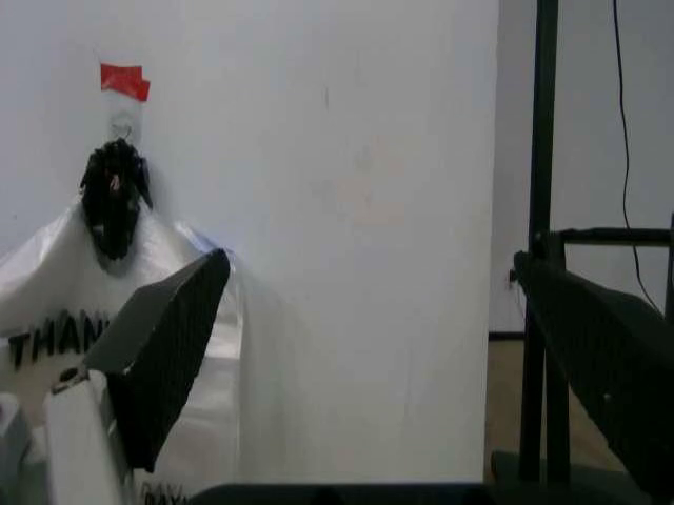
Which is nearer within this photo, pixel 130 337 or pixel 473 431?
pixel 130 337

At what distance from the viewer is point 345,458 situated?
47.9 cm

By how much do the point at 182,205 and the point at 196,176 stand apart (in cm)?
3.4

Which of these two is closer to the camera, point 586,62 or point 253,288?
point 253,288

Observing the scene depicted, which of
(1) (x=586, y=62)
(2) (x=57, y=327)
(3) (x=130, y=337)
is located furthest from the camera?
(1) (x=586, y=62)

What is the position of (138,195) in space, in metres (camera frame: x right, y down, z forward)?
(-0.237, -0.056, 0.412)

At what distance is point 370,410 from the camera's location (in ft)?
1.585

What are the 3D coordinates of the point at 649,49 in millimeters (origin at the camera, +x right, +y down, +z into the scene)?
(1696, -835, 1829)

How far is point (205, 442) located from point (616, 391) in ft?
1.344

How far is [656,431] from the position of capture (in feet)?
0.239

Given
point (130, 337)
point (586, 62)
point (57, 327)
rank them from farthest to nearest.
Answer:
point (586, 62), point (57, 327), point (130, 337)

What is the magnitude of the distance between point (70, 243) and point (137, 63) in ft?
0.615

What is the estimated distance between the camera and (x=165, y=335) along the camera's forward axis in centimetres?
8.3

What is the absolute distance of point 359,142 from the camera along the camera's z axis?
47.3 cm

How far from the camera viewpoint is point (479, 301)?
19.72 inches

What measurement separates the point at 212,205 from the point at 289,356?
182 millimetres

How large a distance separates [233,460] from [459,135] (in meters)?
0.440

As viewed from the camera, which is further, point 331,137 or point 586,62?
point 586,62

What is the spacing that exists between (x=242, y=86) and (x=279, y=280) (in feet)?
0.652

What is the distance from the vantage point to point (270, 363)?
1.524 feet

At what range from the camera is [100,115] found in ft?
1.415

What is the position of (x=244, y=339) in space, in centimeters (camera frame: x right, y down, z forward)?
(-12.0, 8.4, 46.1)

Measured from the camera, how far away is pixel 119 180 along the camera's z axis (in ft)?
1.327
